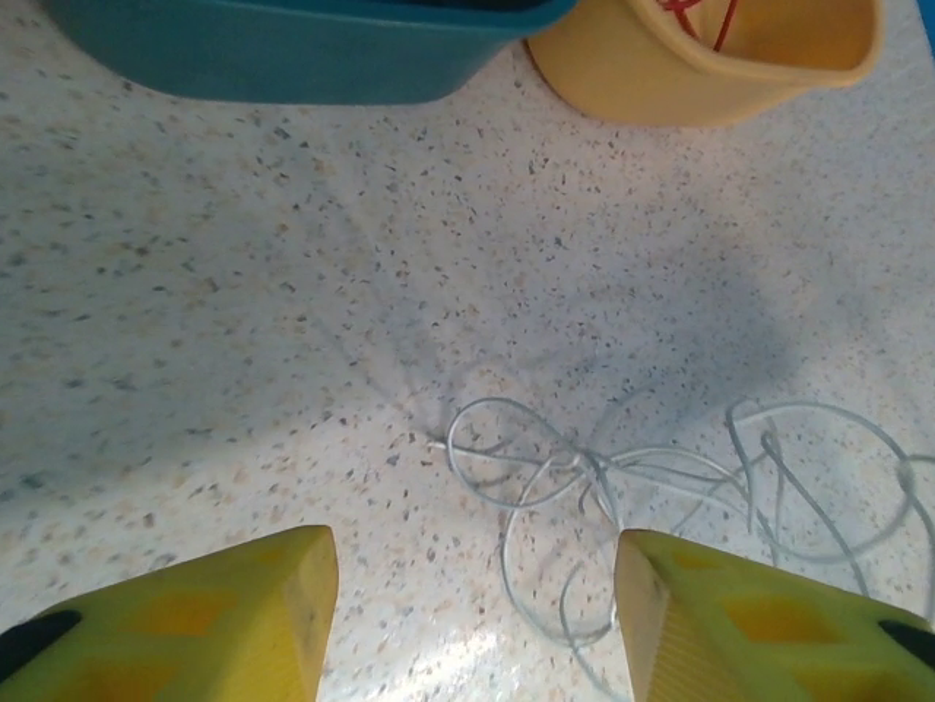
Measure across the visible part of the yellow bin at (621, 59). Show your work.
True size ≈ 14.3 cm
Edges: (536, 62), (874, 62)
Apparent size = 874 − 536 = 338 px
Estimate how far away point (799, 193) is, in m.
0.32
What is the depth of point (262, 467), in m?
0.17
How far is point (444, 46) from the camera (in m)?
0.15
